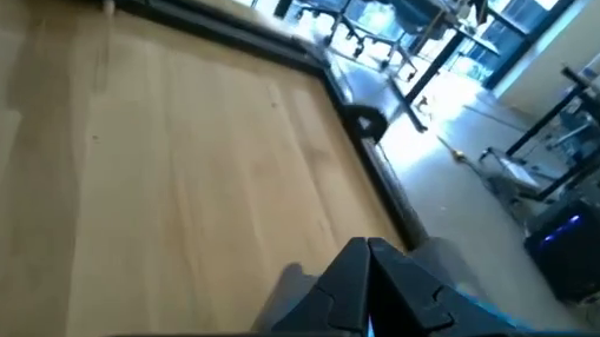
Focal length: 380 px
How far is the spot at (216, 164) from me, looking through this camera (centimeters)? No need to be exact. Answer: 38 cm
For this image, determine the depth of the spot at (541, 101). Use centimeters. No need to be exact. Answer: 460 cm
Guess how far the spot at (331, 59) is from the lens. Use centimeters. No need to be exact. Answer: 68 cm
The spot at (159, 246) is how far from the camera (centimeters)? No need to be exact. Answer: 29 cm
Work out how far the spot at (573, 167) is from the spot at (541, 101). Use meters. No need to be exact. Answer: 2.27 m
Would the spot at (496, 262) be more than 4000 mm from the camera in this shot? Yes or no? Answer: no
